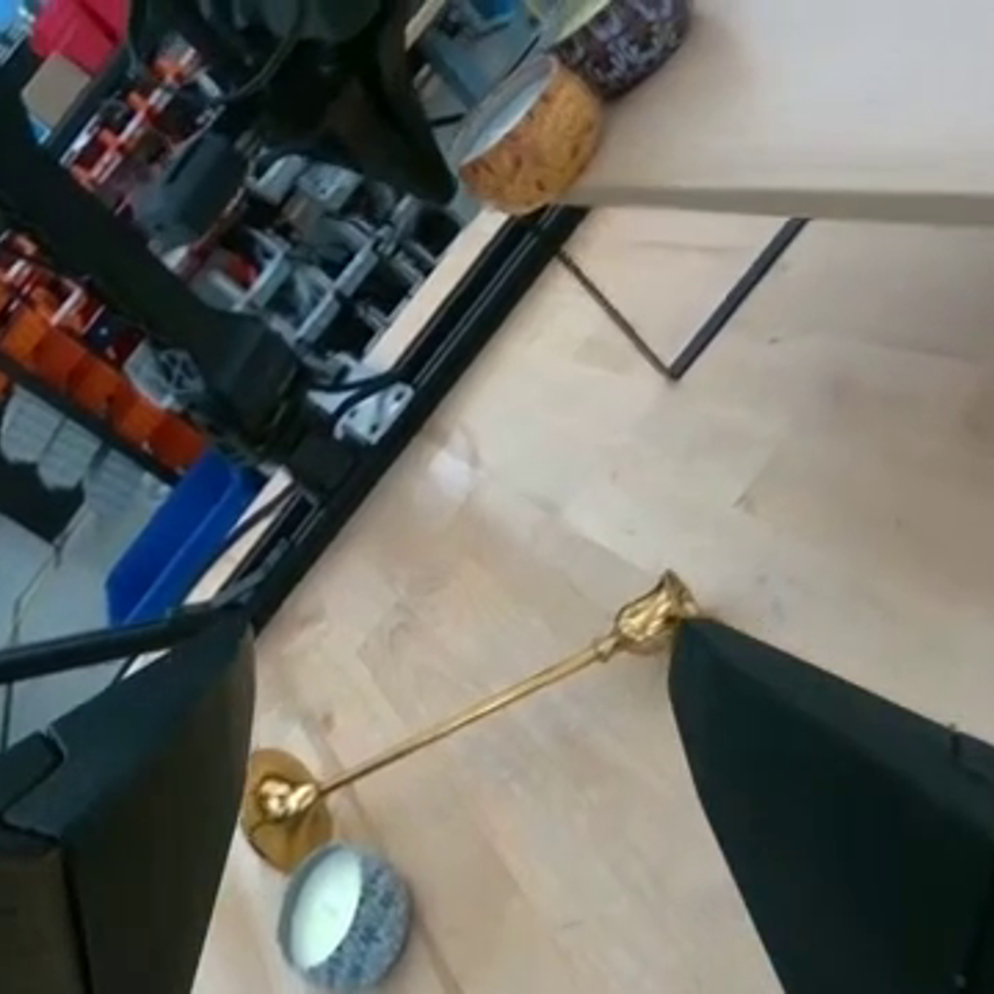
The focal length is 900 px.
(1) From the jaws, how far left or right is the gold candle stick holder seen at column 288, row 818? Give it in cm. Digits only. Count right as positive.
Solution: -5.5
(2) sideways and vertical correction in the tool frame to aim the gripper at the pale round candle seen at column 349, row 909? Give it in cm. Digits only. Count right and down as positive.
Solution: [-2.2, 25.0]
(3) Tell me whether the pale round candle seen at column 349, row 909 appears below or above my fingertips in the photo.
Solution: below
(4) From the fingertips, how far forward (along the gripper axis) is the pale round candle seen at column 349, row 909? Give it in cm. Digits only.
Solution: 20.9
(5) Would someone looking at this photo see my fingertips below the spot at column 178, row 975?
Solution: no
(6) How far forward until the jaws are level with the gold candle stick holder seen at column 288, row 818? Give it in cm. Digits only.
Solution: 27.7
